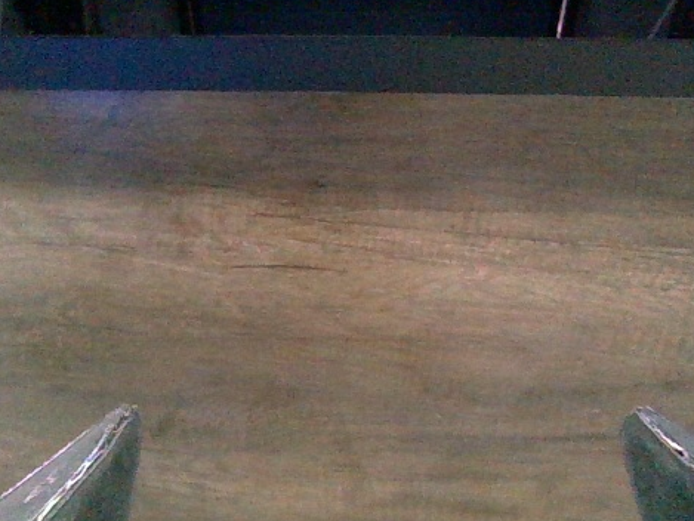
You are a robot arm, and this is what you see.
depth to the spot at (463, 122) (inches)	13.6
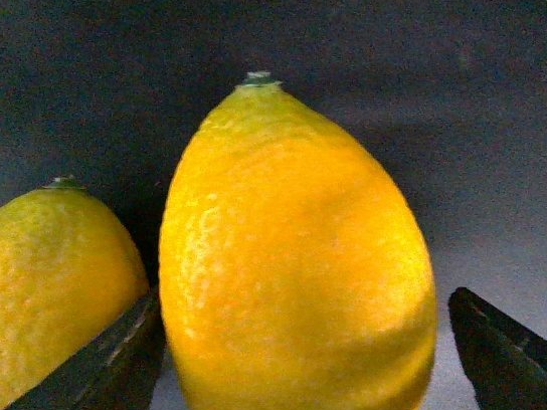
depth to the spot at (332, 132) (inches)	3.1
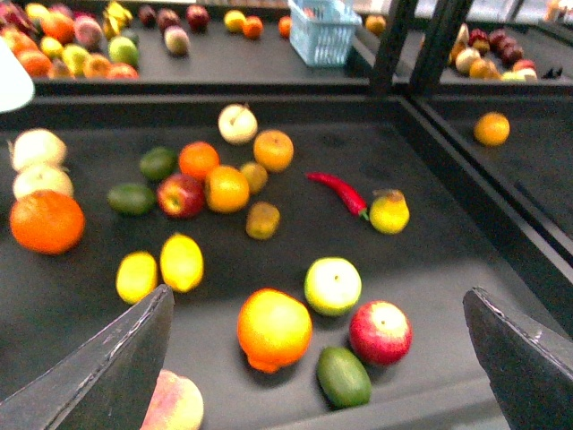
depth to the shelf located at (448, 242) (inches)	27.2
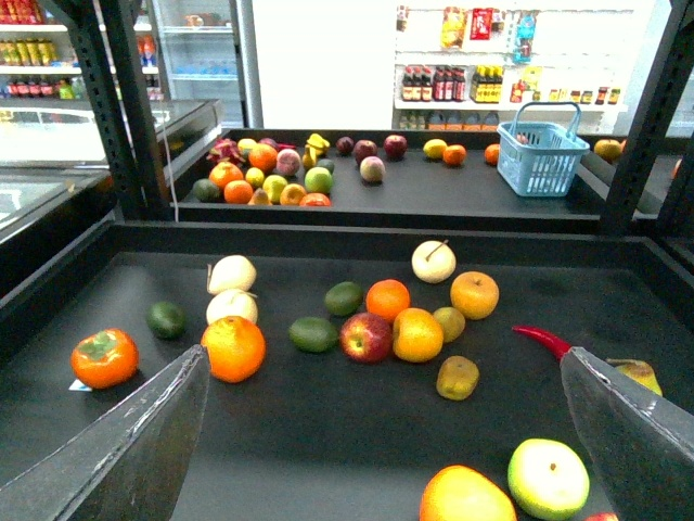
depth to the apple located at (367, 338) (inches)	26.6
